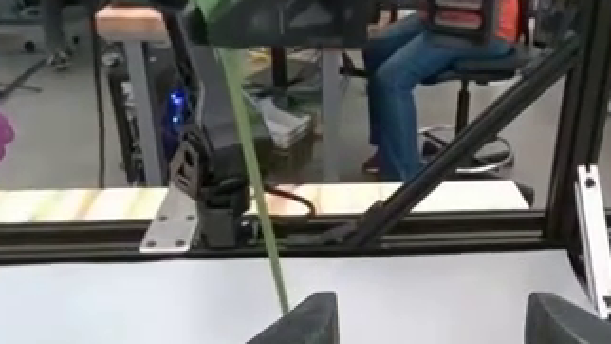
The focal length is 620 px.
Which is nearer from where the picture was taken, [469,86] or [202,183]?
[202,183]

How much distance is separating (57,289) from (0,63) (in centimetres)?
408.7

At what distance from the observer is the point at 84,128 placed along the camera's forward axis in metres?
3.295

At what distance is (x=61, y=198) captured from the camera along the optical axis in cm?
78.3

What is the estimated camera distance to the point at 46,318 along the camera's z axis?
1.886ft

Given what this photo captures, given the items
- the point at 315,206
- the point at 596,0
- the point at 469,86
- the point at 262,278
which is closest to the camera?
the point at 596,0

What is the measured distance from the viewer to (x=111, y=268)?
64.0 centimetres

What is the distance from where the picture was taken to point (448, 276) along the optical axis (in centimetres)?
60.2

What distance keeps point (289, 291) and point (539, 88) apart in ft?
1.008

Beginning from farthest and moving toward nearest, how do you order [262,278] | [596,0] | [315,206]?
[315,206], [262,278], [596,0]

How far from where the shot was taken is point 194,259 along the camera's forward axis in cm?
64.8

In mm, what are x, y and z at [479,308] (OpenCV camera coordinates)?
(163, 128, 554)

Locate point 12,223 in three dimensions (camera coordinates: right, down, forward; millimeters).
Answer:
(-323, 58, 719)

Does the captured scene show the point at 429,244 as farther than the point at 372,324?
Yes

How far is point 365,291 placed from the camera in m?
0.587

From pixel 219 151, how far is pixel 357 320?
7.74 inches

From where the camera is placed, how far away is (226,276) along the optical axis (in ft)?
2.036

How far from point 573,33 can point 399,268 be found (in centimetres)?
28.1

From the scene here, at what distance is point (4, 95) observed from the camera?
12.421 feet

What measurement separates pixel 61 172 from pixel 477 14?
281.2 centimetres

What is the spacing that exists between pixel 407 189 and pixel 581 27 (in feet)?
0.739

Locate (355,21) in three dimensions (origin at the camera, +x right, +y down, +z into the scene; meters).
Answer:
(0.022, -0.064, 0.268)
